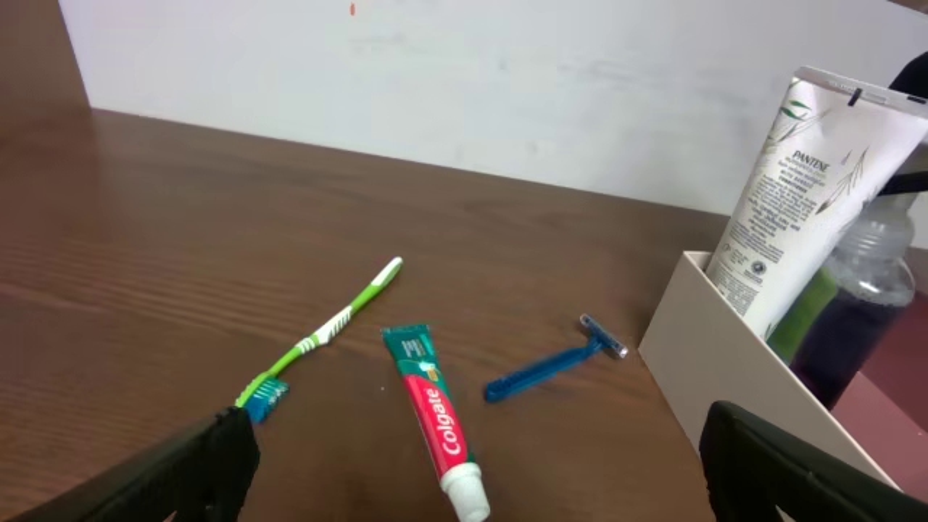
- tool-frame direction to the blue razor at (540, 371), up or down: Down
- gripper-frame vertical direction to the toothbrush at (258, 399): Down
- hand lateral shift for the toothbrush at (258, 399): Left 121 millimeters
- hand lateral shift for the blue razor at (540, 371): Right 50 millimeters
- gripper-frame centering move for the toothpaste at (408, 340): Left 41 millimeters, down 118 millimeters
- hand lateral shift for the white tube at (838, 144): Right 189 millimeters
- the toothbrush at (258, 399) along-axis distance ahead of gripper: 137 millimeters
